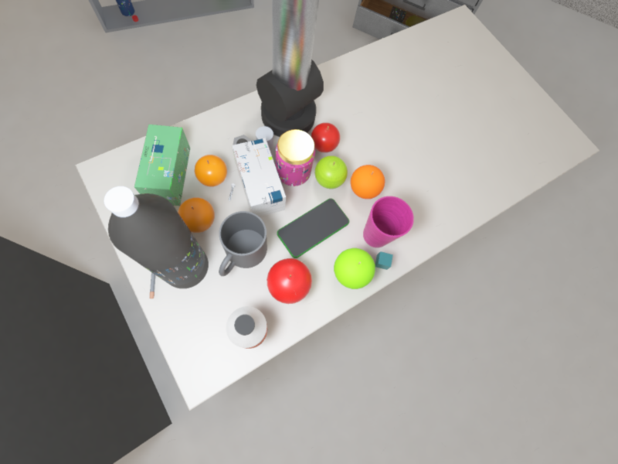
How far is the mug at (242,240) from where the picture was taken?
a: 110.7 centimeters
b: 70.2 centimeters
b

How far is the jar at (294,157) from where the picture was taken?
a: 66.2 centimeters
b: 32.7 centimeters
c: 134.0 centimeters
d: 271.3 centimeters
a

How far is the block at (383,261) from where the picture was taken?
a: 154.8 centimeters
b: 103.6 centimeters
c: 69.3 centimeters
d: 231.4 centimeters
c

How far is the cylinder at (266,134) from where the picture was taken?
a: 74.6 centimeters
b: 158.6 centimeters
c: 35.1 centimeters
a

